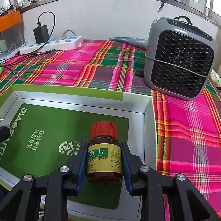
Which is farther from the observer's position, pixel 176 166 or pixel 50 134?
pixel 50 134

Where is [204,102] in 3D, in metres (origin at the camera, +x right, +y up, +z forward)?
(0.202, 0.020, 0.205)

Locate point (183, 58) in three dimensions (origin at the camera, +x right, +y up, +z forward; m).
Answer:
(0.107, 0.075, 0.143)

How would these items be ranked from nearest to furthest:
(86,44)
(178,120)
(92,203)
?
1. (92,203)
2. (178,120)
3. (86,44)

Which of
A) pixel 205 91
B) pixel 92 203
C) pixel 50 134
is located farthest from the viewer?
pixel 205 91

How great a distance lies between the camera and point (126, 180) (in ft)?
0.258

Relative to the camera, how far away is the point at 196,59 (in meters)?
0.134

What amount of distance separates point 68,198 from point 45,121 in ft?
0.360

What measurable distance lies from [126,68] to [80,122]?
0.163 meters

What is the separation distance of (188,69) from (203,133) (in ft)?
0.342

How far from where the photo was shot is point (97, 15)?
40.4cm

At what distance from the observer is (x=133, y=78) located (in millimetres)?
226

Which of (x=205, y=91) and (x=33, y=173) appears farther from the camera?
(x=205, y=91)

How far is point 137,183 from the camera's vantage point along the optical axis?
68 mm

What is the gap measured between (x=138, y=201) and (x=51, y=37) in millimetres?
679

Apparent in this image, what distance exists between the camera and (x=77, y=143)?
0.455ft

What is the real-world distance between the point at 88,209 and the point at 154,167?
77 mm

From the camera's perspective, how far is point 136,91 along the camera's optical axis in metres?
0.206

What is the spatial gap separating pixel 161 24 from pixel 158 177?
0.178 metres

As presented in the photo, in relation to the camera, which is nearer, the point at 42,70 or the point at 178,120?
the point at 178,120

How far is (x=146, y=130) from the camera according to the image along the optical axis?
0.473ft

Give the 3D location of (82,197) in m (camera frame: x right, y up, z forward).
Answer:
(-0.027, -0.089, 0.099)

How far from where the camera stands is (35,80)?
8.80 inches
